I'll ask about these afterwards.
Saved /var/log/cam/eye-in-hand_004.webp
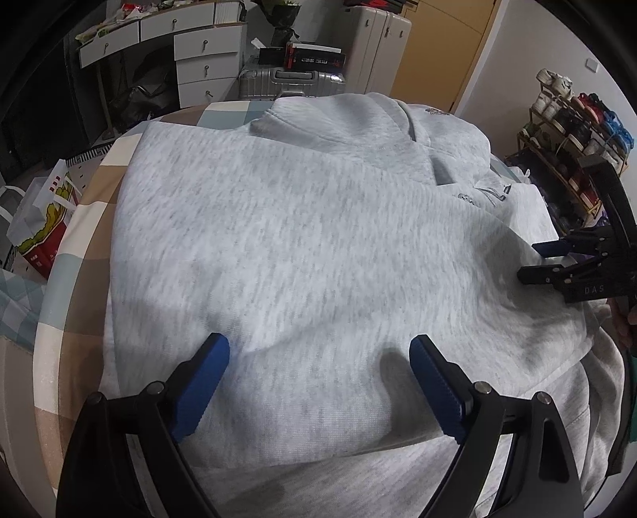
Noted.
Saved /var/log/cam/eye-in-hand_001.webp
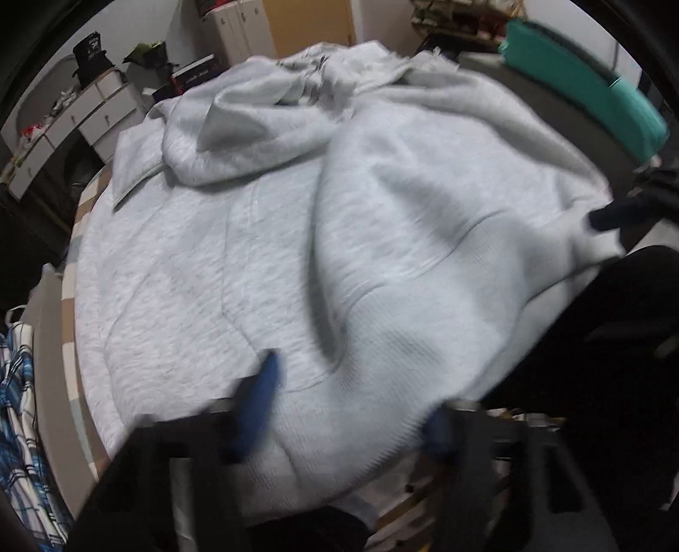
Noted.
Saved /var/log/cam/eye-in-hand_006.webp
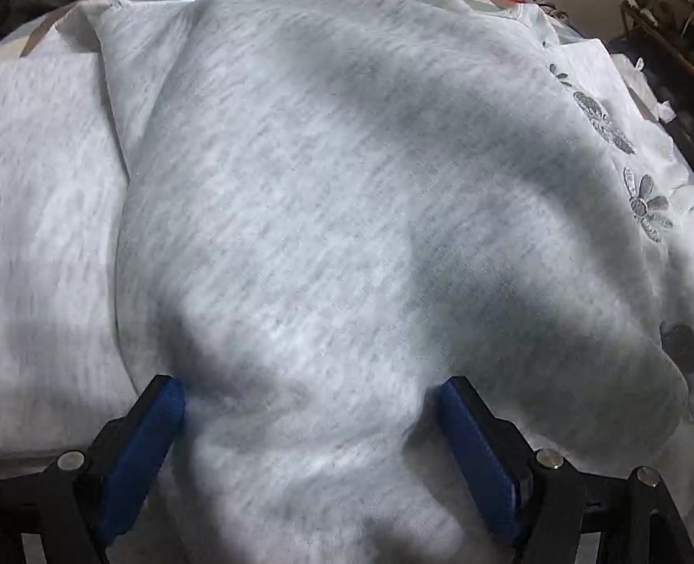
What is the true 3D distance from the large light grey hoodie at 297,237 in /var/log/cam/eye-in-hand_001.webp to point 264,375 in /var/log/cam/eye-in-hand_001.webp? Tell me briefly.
Close to 4.0 inches.

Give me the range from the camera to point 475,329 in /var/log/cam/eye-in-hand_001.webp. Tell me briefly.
4.3 inches, roughly.

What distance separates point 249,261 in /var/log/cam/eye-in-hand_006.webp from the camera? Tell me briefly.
Estimated at 4.2 inches.

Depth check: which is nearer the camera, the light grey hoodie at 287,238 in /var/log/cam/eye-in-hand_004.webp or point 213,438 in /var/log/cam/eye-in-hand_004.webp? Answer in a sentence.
Point 213,438 in /var/log/cam/eye-in-hand_004.webp is in front.

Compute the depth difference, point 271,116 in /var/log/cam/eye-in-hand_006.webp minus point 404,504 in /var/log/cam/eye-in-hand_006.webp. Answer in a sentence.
Depth difference is 1.1 inches.

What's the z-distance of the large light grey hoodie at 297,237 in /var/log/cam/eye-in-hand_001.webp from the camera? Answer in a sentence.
That's 6.8 inches.

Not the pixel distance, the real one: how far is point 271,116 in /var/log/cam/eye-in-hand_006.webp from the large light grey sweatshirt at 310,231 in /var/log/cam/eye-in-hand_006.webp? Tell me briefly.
Somewhere around 1.8 inches.

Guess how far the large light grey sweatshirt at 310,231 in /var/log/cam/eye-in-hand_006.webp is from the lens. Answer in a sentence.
It's about 4.5 inches away.

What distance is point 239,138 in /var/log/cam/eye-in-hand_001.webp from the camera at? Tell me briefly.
Maybe 7.9 inches.

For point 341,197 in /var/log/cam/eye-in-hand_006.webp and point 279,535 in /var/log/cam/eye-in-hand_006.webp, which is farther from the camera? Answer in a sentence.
Point 341,197 in /var/log/cam/eye-in-hand_006.webp is the farther one.

